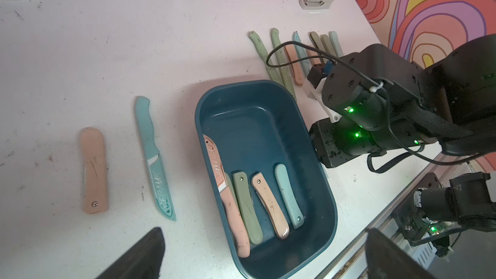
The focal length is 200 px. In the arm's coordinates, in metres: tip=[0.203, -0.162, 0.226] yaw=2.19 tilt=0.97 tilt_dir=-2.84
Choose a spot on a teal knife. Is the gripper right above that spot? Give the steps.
Teal knife: pixel (153, 157)
Spot straight below the gripper: (197, 229)
Offset right in the picture ~ -0.069 m
Offset up in the picture ~ 0.084 m
Picture right, in the arm's axes = (cos(yaw), sin(yaw)) = (cos(2.19), sin(2.19)) = (-0.580, 0.814)
Picture up, in the arm's axes = (-sin(yaw), cos(yaw)) = (-0.814, -0.580)
Move = offset right * picture right + offset up * picture up = -0.069 * (-0.580, 0.814) + 0.084 * (-0.814, -0.580) = (-0.028, -0.105) m
Target = tip + move = (0.203, -0.162) + (-0.028, -0.105) = (0.175, -0.267) m
Length of the move = sqrt((-0.028)**2 + (-0.105)**2) = 0.109 m
Lined up (within 0.02 m)? 0.109 >= 0.02, so no
